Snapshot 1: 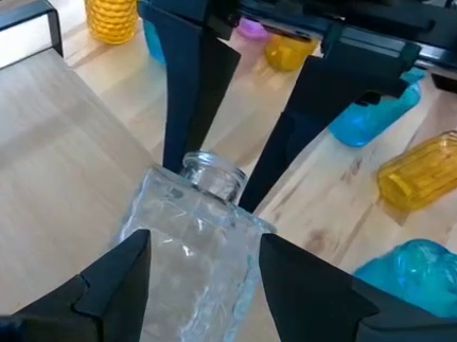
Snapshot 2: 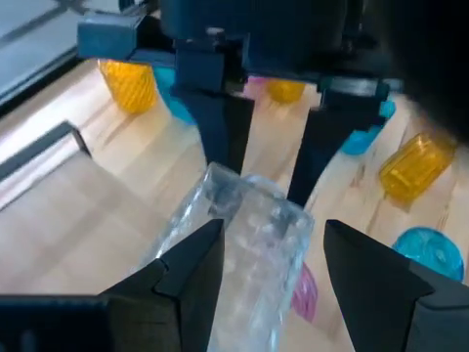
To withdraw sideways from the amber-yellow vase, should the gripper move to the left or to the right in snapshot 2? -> Left
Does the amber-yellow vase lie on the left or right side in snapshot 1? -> Left
